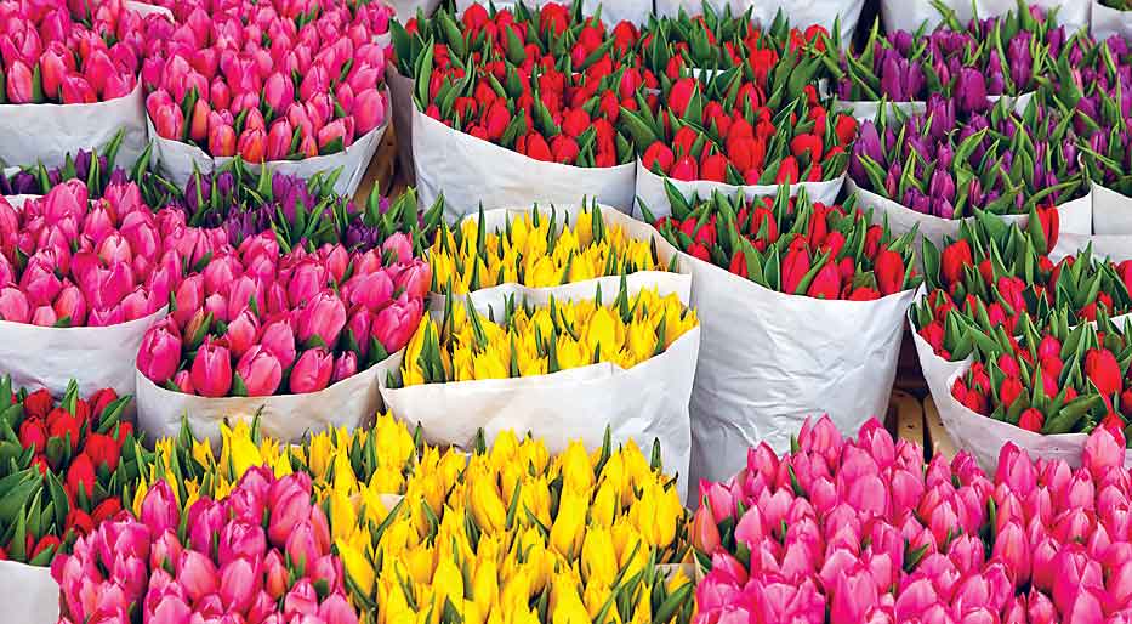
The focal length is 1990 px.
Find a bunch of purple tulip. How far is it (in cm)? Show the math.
Pixel: (968, 159)
Endpoints: (849, 159), (1080, 166)
Size in pixels = √((1080 − 849)² + (166 − 159)²) = 231 px
Real size ≈ 28.0 cm
Depth = focal length × real size / size in pixels = 1990 × 28.0 / 231 = 241.2 cm
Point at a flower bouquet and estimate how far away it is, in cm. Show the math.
Pixel: (551, 368)
Endpoints: (379, 378), (694, 366)
Size in pixels = √((694 − 379)² + (378 − 366)²) = 315 px
Real size ≈ 32.8 cm
Depth = focal length × real size / size in pixels = 1990 × 32.8 / 315 = 207.2 cm
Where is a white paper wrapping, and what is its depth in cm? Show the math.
Pixel: (563, 400)
Endpoints: (381, 392), (687, 400)
Size in pixels = √((687 − 381)² + (400 − 392)²) = 306 px
Real size ≈ 31.4 cm
Depth = focal length × real size / size in pixels = 1990 × 31.4 / 306 = 204.2 cm
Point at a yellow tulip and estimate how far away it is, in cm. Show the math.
Pixel: (570, 522)
Endpoints: (563, 556), (576, 491)
Size in pixels = √((576 − 563)² + (556 − 491)²) = 66 px
Real size ≈ 6.1 cm
Depth = focal length × real size / size in pixels = 1990 × 6.1 / 66 = 183.9 cm
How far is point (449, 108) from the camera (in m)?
2.461
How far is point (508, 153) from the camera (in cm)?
238.9
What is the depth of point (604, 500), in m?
1.837
